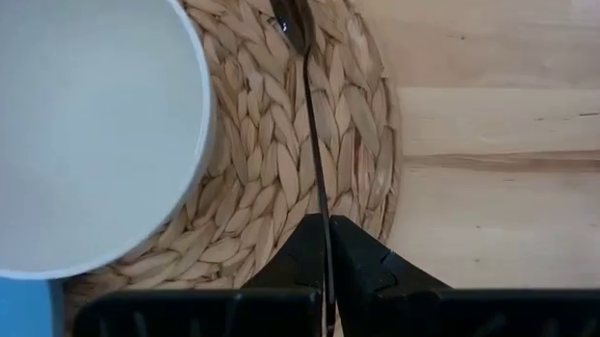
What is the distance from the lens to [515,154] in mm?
204

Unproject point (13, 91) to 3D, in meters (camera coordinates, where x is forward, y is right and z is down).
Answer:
(0.170, -0.157, -0.042)

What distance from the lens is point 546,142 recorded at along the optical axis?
203mm

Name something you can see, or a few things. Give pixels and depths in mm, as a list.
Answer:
- metal spoon (312, 109): 197 mm

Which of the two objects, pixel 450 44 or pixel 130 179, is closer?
pixel 130 179

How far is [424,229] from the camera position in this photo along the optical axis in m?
0.205

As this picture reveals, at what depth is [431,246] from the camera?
0.204 metres

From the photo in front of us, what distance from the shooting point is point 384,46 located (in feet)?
0.695

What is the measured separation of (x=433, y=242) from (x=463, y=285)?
3.4cm

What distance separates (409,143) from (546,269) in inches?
4.66

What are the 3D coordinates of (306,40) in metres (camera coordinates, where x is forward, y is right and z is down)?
(0.195, 0.004, -0.080)

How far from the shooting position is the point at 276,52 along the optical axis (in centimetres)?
20.3

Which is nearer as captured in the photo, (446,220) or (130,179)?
(130,179)

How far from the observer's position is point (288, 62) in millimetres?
203

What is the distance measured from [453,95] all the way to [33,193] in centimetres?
25.4

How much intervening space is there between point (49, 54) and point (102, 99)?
33 mm

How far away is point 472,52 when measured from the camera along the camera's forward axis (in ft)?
0.685
